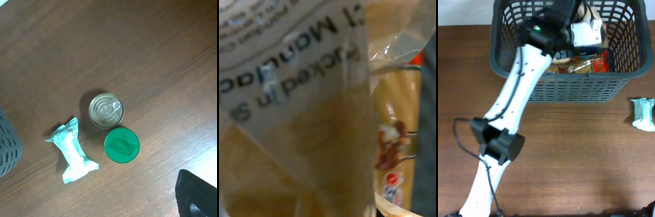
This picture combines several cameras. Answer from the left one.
<question>How far should the jaws open to grab the tin can @ (x=105, y=110)?</question>
<answer>3 in or so.</answer>
<question>How much is the width of the green-lidded jar @ (x=121, y=145)?</question>
<answer>About 3 in, judging by the image.</answer>
<question>Please tell me whether the green-lidded jar @ (x=121, y=145) or the tin can @ (x=105, y=110) is farther from the camera.</question>
<answer>It would be the tin can.</answer>
<question>The teal wrapped packet @ (x=72, y=150) — depth?</question>
<answer>Close to 16 in.</answer>
<question>Can you estimate how far the green-lidded jar @ (x=121, y=145) is from the tin can @ (x=105, y=110)?</question>
<answer>Best guess: 4 in.</answer>
